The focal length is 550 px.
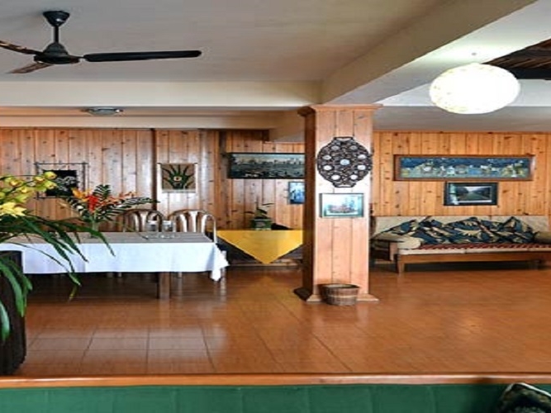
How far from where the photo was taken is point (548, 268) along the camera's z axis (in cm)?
842

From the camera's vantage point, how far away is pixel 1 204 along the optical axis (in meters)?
1.97

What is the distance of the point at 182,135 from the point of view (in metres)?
8.17

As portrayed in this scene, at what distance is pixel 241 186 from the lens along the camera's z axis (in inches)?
332

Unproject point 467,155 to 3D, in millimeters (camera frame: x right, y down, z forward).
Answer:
(2876, -779, 9023)

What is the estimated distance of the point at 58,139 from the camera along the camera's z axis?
7768mm

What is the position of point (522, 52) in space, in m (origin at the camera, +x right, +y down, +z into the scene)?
(1.78, -1.14, 4.41)

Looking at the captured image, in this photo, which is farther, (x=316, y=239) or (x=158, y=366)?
(x=316, y=239)

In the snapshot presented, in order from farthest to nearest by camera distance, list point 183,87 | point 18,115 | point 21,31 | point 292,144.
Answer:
point 292,144 → point 18,115 → point 183,87 → point 21,31

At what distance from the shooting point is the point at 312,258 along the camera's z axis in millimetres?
5684

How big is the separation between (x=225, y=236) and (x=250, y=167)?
1.70m

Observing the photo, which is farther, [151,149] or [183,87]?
[151,149]

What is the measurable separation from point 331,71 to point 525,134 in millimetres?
5317

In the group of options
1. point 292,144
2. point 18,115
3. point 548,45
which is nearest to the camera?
point 548,45

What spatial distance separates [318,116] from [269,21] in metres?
2.21

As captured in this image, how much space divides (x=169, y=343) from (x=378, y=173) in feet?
17.9

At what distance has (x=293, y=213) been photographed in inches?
344

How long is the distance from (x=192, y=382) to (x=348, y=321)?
11.4 ft

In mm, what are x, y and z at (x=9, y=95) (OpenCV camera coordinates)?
(-2630, -1106, 5089)

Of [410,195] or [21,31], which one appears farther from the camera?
[410,195]

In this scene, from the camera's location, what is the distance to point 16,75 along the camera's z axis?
4.95 meters

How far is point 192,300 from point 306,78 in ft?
8.05

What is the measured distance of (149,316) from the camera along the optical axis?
4.83m
